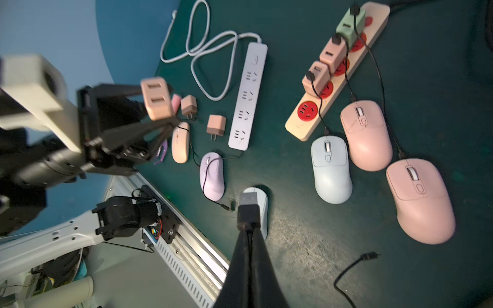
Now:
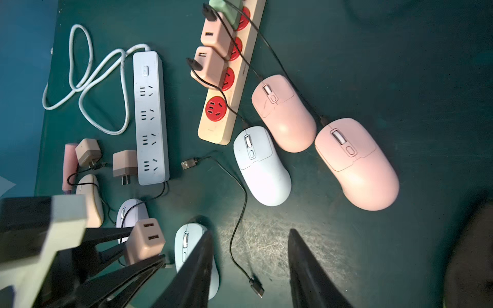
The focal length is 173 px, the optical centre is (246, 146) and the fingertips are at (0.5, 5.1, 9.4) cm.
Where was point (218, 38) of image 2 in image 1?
[336, 59]
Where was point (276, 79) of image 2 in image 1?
[370, 105]
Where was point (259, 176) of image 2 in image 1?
[328, 176]
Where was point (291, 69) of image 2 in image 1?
[387, 100]
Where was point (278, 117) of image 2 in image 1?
[362, 138]
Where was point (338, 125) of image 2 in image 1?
[415, 163]
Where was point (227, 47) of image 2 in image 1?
[337, 65]
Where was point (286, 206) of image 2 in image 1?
[340, 208]
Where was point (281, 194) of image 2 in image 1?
[340, 197]
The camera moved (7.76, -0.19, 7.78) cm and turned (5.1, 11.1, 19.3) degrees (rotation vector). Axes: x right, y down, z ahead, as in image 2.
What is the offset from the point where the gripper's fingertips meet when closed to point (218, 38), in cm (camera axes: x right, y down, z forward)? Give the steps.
Same point in image 1: (336, 59)
Lens distortion: small
Without the rotation = (336, 59) rotated by (-5.1, -11.1, -19.3) degrees = (268, 65)
Parallax in x = 268 - 218 = 50 px
Pixels from centre = 268 - 246 = 22 px
Depth = (focal length · move right - pixels from centre · move ahead) / parallax = (173 · 7.76 - 22 · 7.78) / 50 = (1342.48 - 171.16) / 50 = 1171.32 / 50 = 23.4 cm
Right of the camera ≈ -3.7 cm
Down from the camera ≈ -13.5 cm
From the fingertips = (right, down, depth) - fingertips = (-3.7, -13.5, 23.4) - (0.5, 5.1, 9.4) = (-4.2, -18.6, 14.0) cm
If I closed now, would that point be between the fingertips? no
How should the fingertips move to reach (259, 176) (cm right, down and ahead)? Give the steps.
Same point in image 1: (328, 176)
Lens distortion: small
Without the rotation = (328, 176) rotated by (-5.1, -11.1, -19.3) degrees = (299, 167)
Parallax in x = 299 - 259 = 40 px
Pixels from centre = 299 - 246 = 53 px
Depth = (focal length · move right - pixels from centre · move ahead) / parallax = (173 · 7.76 - 53 · 7.78) / 40 = (1342.48 - 412.34) / 40 = 930.14 / 40 = 23.3 cm
Right of the camera ≈ 1.8 cm
Down from the camera ≈ 3.8 cm
From the fingertips = (right, down, depth) - fingertips = (1.8, 3.8, 23.3) - (0.5, 5.1, 9.4) = (1.3, -1.3, 13.9) cm
If I closed now, would that point be between the fingertips? no
